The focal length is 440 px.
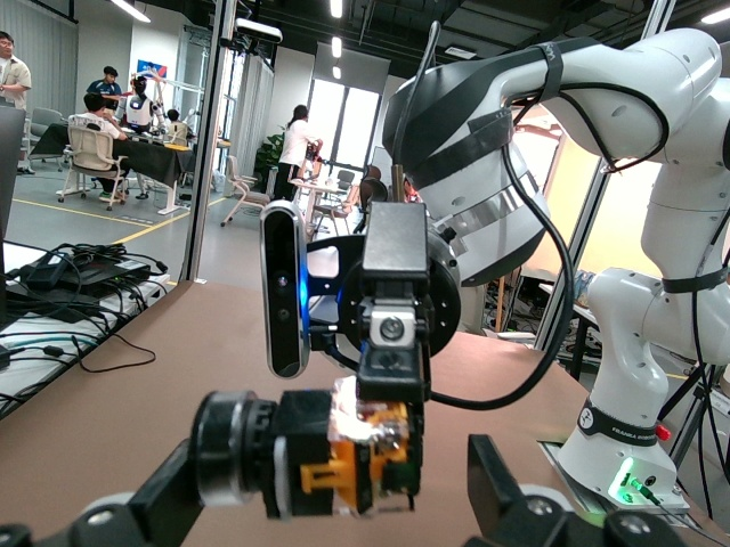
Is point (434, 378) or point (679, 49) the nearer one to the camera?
point (679, 49)

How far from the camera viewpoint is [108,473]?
605 millimetres

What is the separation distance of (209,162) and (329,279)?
1208mm

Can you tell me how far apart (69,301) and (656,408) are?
4.114 feet

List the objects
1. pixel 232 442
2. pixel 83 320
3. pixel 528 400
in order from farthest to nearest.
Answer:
1. pixel 528 400
2. pixel 83 320
3. pixel 232 442

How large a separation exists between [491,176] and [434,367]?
2.903 feet

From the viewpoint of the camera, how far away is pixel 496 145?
1.228ft

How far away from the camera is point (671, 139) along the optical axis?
20.27 inches

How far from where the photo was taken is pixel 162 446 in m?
0.678

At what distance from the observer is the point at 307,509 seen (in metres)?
0.142

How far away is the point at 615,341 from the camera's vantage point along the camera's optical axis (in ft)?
2.612

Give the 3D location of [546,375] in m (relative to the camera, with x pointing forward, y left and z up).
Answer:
(1.329, -0.539, -0.293)

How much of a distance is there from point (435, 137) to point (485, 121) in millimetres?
45

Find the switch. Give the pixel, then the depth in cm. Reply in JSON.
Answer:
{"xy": [309, 457], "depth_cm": 13.9}

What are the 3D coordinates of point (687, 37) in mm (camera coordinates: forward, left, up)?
(456, -331, 251)

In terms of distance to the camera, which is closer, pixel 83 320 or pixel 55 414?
pixel 55 414

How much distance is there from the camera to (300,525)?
1.937ft

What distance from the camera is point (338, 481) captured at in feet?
0.455
